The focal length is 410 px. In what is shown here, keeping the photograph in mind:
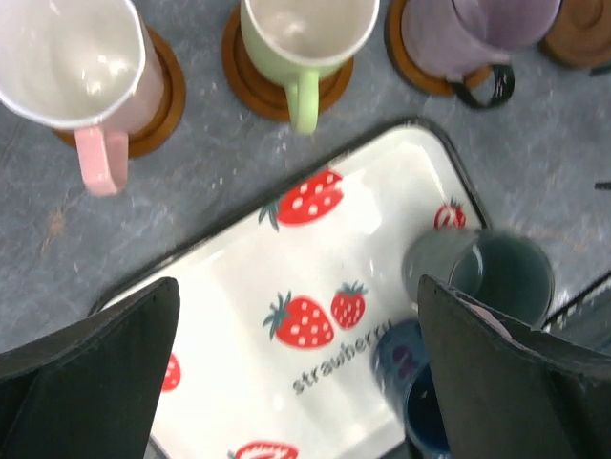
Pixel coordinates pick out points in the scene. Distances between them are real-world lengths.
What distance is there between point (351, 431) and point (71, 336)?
0.356 meters

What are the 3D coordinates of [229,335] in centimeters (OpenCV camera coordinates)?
(-6.6, 9.2, 35.7)

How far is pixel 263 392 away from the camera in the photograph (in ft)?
1.209

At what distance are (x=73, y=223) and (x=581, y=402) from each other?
0.351 meters

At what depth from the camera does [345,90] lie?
35.0cm

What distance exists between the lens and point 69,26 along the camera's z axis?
0.829 feet

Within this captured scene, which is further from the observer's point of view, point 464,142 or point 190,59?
point 464,142

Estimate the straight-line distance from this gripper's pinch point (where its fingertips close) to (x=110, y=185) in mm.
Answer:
145

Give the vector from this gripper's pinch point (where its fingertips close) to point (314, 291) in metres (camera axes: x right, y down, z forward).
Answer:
(0.011, 0.036, 0.219)

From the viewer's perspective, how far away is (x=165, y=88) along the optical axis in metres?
0.322

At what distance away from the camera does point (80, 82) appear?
0.295 m

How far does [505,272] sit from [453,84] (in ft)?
0.541

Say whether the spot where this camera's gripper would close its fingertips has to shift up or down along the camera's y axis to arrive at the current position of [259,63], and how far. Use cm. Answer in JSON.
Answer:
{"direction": "up", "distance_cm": 13.4}

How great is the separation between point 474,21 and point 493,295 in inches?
9.41

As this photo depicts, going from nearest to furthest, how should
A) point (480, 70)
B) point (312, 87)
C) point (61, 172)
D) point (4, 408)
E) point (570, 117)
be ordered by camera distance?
point (4, 408) → point (312, 87) → point (61, 172) → point (480, 70) → point (570, 117)

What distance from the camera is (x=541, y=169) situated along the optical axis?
0.405 meters

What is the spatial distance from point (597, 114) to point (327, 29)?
300 mm

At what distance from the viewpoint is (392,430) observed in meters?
0.395

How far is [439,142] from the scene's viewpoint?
366mm

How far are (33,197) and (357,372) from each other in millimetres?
313

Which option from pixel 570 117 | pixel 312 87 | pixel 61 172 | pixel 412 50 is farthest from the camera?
pixel 570 117

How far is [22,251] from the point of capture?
1.053 feet

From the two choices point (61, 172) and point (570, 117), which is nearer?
point (61, 172)

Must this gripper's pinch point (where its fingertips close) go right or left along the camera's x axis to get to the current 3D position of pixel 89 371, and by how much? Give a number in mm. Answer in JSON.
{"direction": "left", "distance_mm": 41}

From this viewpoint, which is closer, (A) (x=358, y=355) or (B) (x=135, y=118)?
(B) (x=135, y=118)

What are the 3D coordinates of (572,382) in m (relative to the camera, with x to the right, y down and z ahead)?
(0.041, 0.024, 0.064)

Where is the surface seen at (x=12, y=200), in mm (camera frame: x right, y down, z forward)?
(-228, -23, 316)
